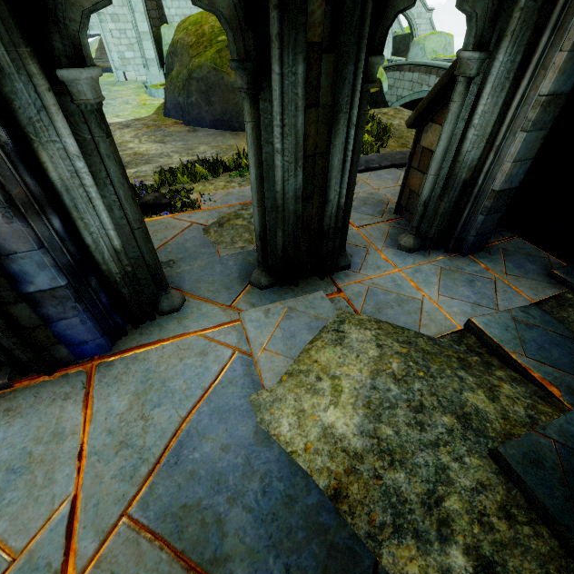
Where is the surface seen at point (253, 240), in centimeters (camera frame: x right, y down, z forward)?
(-49, -70, 433)

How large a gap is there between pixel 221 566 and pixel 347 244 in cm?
368

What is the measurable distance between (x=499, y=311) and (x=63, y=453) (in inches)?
169

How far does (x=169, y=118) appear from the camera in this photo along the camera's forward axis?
11.5 meters

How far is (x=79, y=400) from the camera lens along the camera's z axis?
2.53m

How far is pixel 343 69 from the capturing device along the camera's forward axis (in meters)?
2.23

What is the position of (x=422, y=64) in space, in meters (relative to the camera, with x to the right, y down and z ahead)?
(8.72, -14.31, 18.67)

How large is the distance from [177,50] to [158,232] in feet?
35.2

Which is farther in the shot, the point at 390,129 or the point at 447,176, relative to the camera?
the point at 390,129

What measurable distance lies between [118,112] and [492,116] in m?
14.3

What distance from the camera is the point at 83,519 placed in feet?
6.31

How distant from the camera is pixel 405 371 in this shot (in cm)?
243

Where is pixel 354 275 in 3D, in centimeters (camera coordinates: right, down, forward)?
(88, -15, 378)

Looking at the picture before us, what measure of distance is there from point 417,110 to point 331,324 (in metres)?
3.19

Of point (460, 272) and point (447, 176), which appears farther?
point (460, 272)

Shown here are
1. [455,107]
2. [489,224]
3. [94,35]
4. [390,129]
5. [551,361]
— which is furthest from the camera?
[94,35]

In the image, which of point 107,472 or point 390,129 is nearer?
point 107,472

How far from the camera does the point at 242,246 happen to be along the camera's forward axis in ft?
13.9

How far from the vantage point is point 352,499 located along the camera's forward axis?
1957 millimetres

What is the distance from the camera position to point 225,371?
2.73 m

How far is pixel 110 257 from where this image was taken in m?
2.56

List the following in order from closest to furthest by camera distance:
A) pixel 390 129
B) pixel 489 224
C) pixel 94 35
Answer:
pixel 489 224, pixel 390 129, pixel 94 35

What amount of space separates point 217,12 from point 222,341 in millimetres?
2610
